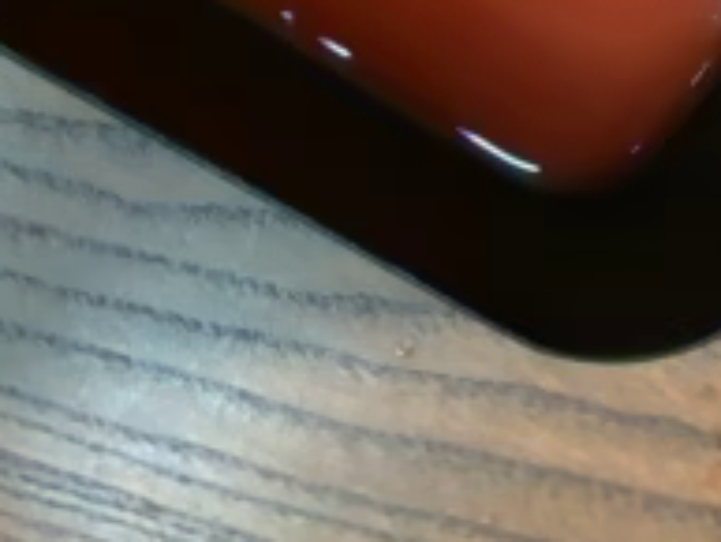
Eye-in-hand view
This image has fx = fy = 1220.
### Tell me how much more distant the spot at <711, 203> is than the spot at <140, 72>.
2.4 centimetres

### What distance separates the spot at <326, 271> from the camera?
18.7 centimetres

### How far is the spot at <711, 203> from the spot at <140, 72>?
7.5 centimetres

